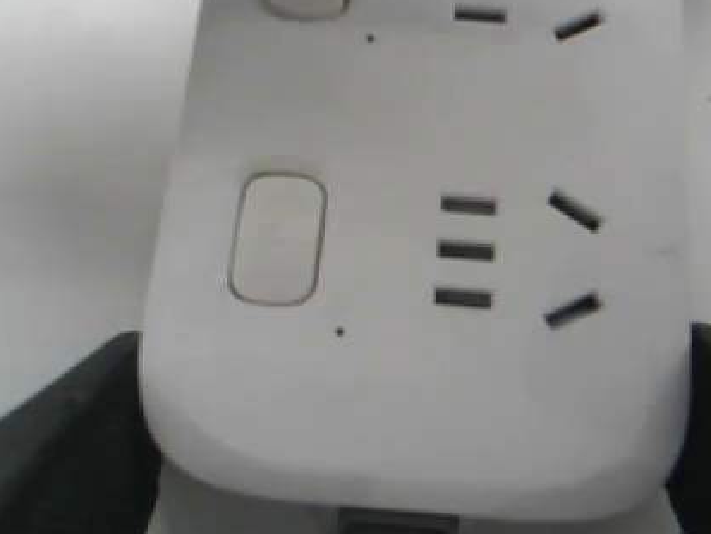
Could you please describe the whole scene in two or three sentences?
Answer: A white power strip fills most of the view, with dark socket slots on its right side and rounded rectangular buttons on its left. Dark shapes, probably the gripper's fingers, sit at the lower left and right edges. The background is a plain, pale surface, and the image is slightly blurry.
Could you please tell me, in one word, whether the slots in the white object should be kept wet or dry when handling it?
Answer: Dry
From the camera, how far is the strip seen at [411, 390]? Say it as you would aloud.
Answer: ten centimetres
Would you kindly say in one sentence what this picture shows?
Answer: The picture shows the rounded end of a white power strip with socket slots and rectangular buttons, with dark shapes at the lower left and right edges.
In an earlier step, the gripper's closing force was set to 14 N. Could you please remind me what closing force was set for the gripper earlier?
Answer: The gripper's closing force was set to 14 N.
